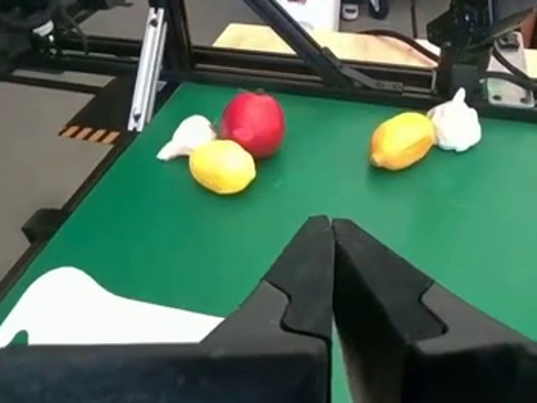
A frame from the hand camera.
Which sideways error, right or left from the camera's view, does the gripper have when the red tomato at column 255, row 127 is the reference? right
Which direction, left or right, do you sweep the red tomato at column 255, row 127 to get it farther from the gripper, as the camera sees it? left
